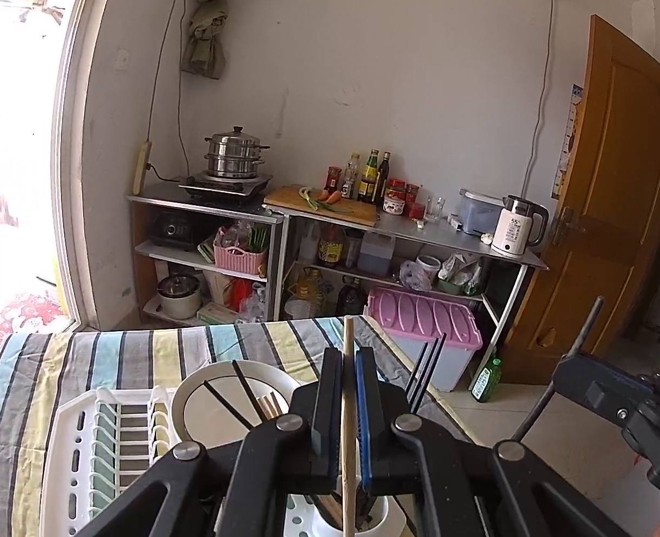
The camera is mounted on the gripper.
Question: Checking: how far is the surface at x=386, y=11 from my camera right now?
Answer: 50.5 inches

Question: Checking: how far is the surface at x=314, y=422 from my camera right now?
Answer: 3.2 inches

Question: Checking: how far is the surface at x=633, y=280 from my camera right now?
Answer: 49.7 inches

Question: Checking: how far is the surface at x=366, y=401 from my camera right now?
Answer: 3.4 inches

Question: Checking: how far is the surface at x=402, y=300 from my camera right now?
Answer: 62.5 inches

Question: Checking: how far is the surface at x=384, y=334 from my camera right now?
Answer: 25.2 inches

